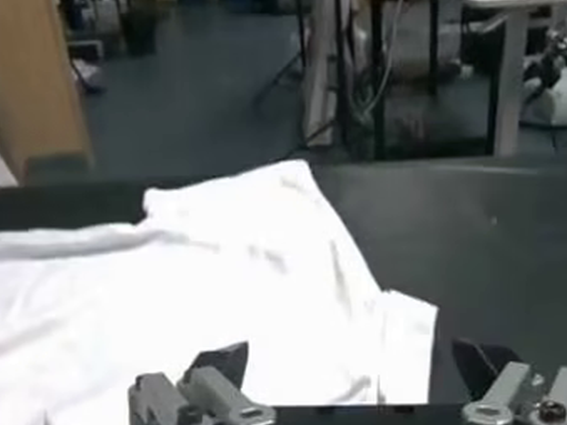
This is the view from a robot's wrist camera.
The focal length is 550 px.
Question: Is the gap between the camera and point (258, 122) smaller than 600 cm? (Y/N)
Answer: Y.

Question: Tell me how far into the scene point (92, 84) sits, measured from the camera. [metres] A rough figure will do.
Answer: 4.02 m.

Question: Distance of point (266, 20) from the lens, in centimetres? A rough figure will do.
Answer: About 586 cm from the camera.

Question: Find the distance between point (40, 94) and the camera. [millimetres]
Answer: That's 2469 mm.

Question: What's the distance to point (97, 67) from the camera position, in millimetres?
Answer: That's 4432 mm.

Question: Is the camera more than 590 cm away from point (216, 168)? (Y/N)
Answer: N.

